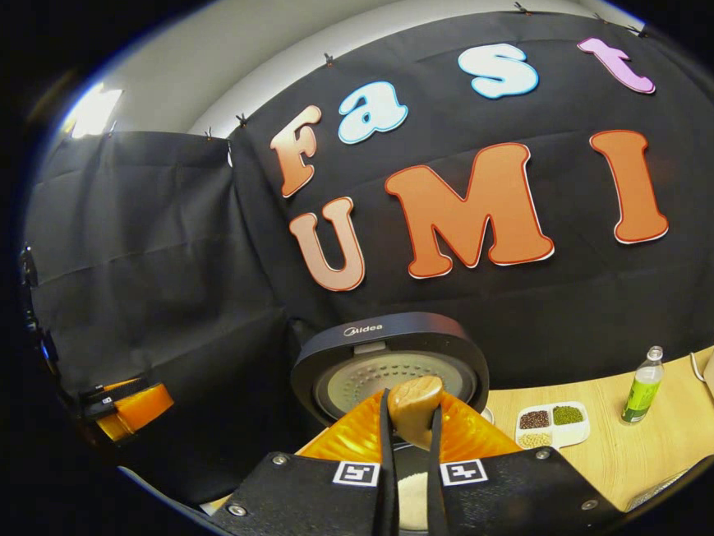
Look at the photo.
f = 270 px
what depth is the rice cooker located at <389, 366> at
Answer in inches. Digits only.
9.5
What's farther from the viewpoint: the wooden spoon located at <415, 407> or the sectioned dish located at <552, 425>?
sectioned dish
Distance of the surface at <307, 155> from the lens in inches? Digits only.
30.7
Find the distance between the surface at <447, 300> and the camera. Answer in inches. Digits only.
24.5
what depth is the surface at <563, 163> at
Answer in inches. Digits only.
15.1
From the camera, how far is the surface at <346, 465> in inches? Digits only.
2.5
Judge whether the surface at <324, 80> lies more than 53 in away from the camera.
No.
